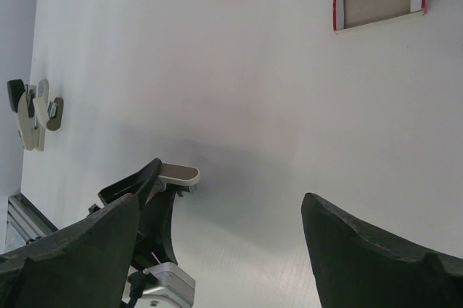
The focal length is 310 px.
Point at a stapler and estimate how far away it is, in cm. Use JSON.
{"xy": [37, 111], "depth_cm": 62.0}
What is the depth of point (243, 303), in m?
0.35
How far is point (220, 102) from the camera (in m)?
0.36
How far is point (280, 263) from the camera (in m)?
0.32
